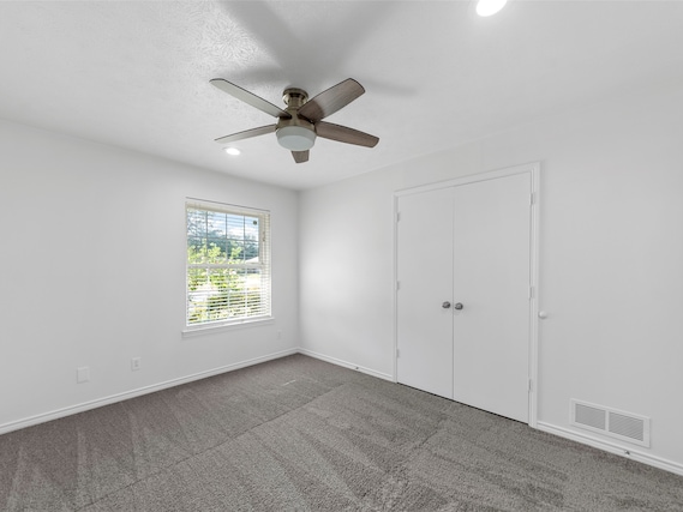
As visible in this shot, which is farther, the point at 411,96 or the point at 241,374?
the point at 241,374

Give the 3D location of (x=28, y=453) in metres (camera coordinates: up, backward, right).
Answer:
(-1.40, -2.09, -2.22)

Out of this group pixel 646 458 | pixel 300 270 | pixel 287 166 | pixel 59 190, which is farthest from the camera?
pixel 300 270

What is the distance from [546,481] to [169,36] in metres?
3.33

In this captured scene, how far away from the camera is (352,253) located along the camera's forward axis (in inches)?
156

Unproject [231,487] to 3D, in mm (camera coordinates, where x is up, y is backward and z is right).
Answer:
(-1410, -1836, -676)

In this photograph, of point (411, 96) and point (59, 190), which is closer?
point (411, 96)

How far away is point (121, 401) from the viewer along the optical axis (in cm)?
294

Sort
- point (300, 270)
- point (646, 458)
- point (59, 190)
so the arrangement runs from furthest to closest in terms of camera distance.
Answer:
point (300, 270) → point (59, 190) → point (646, 458)

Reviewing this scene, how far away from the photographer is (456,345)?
3.00m

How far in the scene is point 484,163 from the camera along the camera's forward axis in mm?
2841

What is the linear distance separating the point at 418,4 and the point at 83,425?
12.3 feet

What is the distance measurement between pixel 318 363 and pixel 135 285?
2380 millimetres

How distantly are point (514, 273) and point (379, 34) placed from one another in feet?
6.95

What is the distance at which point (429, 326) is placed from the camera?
10.6 ft

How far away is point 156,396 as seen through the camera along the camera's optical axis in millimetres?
3067

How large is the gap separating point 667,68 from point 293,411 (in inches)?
142

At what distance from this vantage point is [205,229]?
370 cm

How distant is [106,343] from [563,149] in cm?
436

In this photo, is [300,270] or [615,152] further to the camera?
[300,270]

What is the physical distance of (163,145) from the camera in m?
2.92

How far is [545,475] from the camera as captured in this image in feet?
6.47

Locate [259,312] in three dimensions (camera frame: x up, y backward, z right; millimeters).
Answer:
(-794, -4254, -1158)
